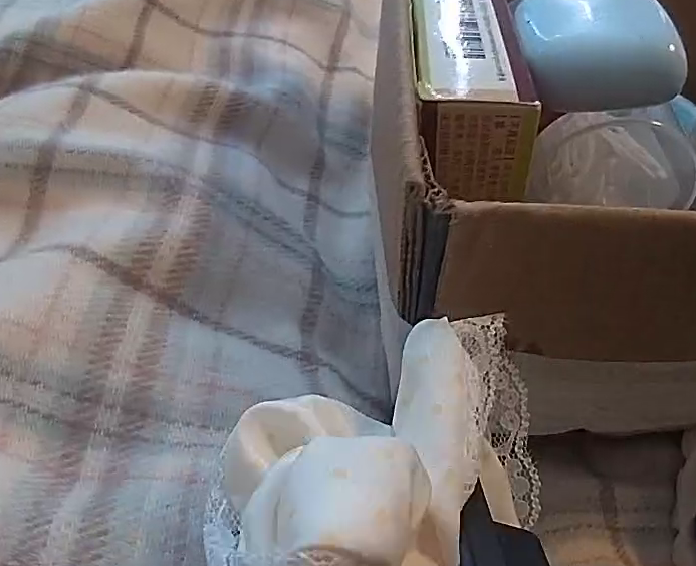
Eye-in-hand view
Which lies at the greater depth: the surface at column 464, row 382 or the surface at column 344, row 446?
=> the surface at column 464, row 382
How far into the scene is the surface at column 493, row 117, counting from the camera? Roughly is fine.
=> ~0.14 meters
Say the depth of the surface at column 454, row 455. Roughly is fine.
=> ~0.10 meters
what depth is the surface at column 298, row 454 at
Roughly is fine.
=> ~0.08 meters
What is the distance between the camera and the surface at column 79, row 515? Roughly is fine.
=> ~0.11 meters
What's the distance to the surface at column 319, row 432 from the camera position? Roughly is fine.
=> ~0.09 meters
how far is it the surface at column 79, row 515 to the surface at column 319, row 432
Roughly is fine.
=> ~0.06 meters
